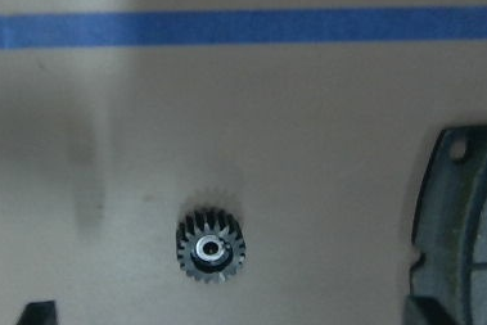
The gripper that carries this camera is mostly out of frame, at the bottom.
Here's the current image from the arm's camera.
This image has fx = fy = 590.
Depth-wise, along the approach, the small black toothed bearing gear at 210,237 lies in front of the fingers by 4 cm.
